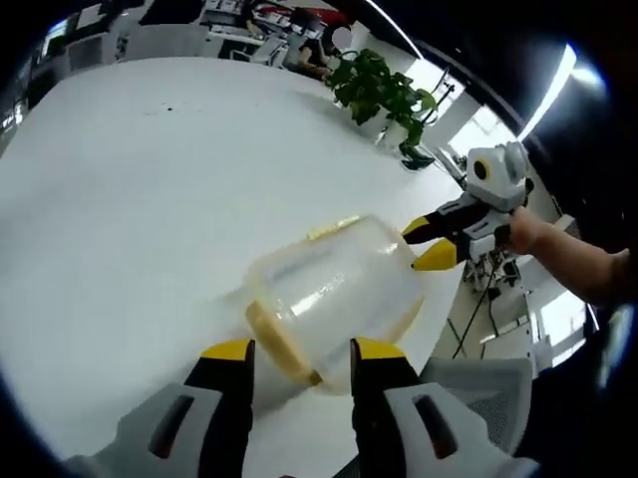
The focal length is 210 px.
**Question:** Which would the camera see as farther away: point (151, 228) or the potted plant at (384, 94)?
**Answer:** potted plant at (384, 94)

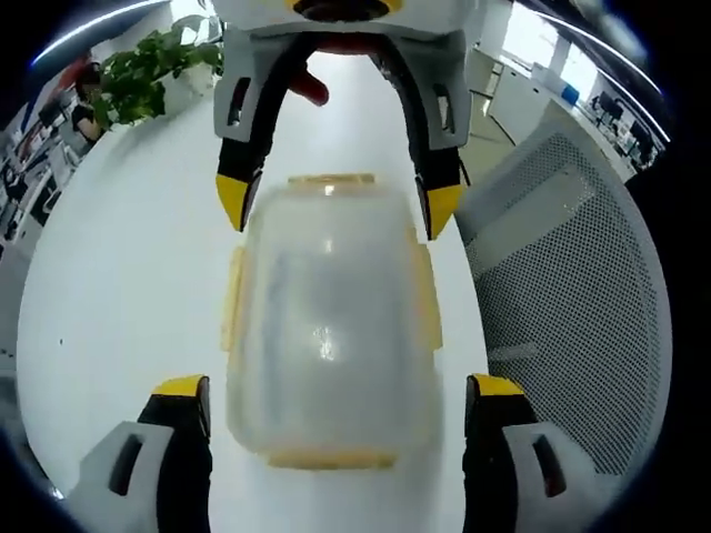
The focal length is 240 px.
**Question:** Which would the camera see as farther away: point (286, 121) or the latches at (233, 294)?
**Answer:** point (286, 121)

